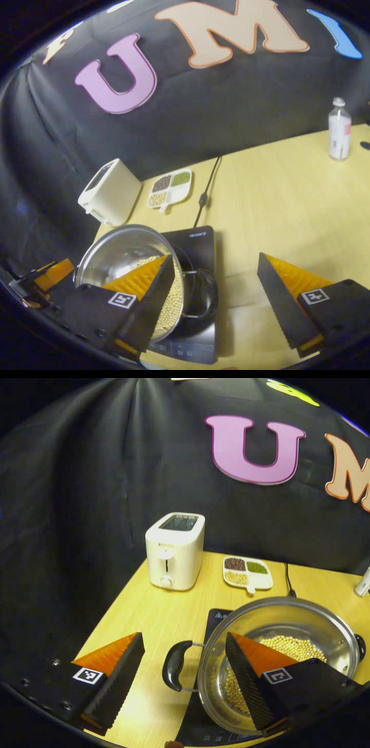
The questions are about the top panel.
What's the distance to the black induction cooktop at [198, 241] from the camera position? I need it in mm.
About 292 mm

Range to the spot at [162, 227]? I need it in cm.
About 44.9 cm

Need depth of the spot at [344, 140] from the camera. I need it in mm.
About 250 mm

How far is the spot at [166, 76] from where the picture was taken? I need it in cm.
About 37.0 cm

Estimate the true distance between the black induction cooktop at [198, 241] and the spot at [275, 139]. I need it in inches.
About 18.0 in

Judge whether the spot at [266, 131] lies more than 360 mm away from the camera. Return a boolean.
True

